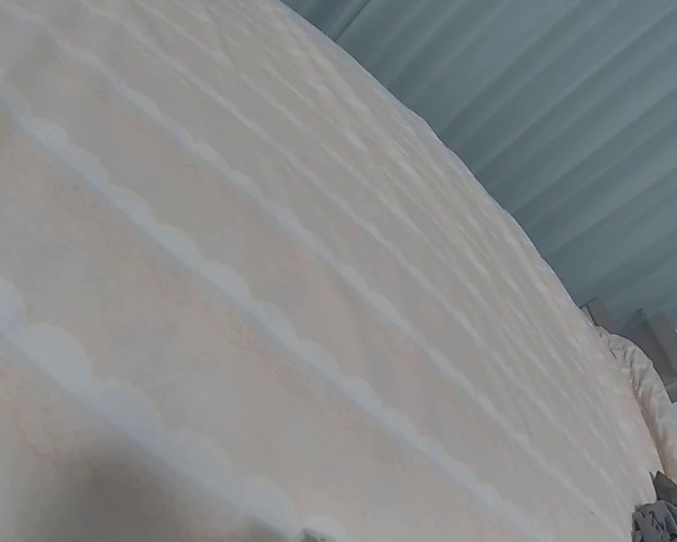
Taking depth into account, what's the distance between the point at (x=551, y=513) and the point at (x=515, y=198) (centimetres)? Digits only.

117.2

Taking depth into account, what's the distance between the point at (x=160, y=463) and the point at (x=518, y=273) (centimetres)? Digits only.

64.0

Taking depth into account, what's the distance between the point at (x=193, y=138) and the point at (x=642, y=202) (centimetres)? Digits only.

146.2

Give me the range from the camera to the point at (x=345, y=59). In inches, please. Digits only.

30.4

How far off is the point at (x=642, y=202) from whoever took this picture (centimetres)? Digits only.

112.9

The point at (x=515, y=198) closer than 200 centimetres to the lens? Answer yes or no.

Yes.

